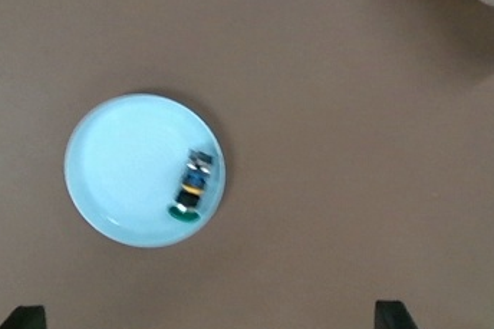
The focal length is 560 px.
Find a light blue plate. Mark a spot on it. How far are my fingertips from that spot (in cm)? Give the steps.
Where the fingertips would meet: at (215, 314), depth: about 16.4 cm
Light blue plate: at (128, 147), depth: about 66.3 cm
Forward = object depth - fingertip depth = 66.3 - 16.4 = 49.9 cm
Right of the fingertips: about -13.5 cm
Down from the fingertips: about -1.1 cm
Total distance = sqrt(forward^2 + right^2 + down^2) = sqrt(49.9^2 + (-13.5)^2 + (-1.1)^2) = 51.7 cm
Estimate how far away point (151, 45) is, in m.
0.64
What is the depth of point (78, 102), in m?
0.65
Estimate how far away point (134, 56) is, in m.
0.65
